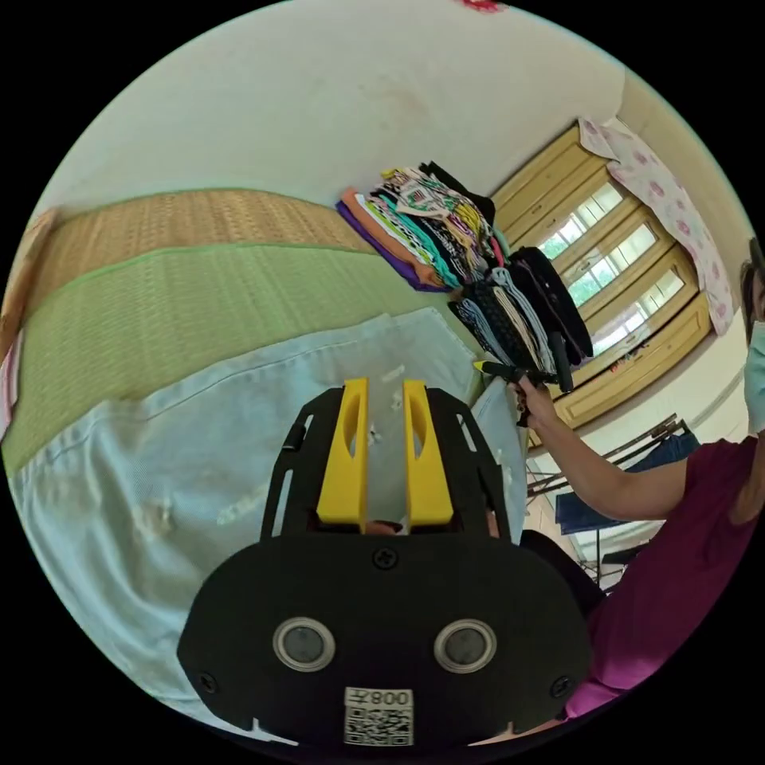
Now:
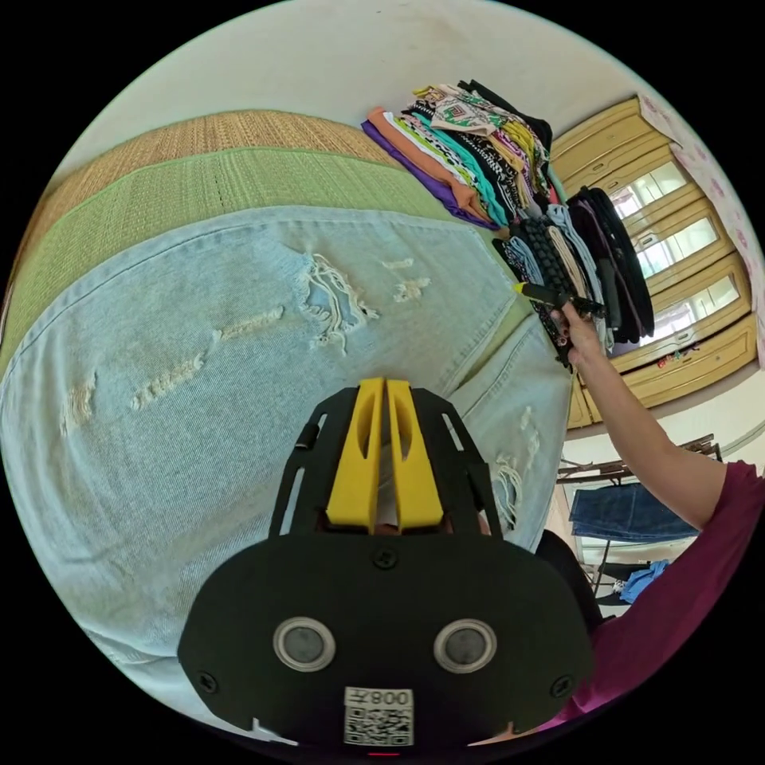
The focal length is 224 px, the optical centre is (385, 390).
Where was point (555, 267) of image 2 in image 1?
[501, 319]
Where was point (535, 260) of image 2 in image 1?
[484, 316]
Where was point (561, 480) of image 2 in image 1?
[541, 491]
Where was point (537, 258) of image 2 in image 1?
[485, 314]
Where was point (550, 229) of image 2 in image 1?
[494, 289]
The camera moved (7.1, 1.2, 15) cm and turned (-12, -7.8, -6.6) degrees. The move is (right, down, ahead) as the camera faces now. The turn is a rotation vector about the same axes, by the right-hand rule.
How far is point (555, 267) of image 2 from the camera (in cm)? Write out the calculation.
Match in image 1: (501, 319)
Lens distortion: too large to triangulate
Estimated depth ≈ 54.5 cm
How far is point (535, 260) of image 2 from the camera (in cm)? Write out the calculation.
Match in image 1: (484, 316)
Lens distortion: too large to triangulate
Estimated depth ≈ 58.7 cm
